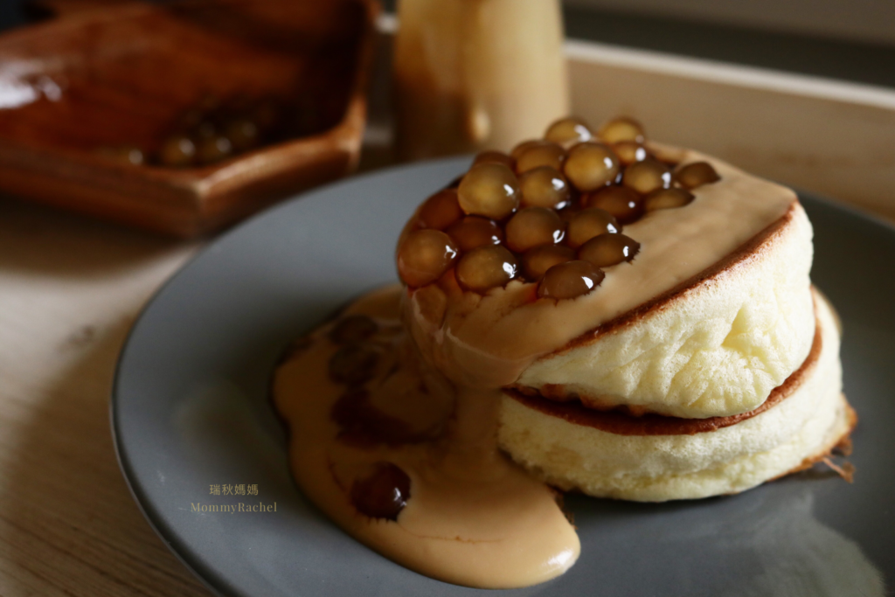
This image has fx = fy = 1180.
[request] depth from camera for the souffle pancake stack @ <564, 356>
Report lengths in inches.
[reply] 10.2 in
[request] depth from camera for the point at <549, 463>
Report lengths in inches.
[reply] 11.1 in
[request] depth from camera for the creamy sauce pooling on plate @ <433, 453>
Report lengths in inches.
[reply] 11.2 in
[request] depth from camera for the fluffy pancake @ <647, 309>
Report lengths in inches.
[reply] 10.1 in
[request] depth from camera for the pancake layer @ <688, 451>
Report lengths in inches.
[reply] 10.7 in
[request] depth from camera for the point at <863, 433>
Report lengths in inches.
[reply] 11.5 in
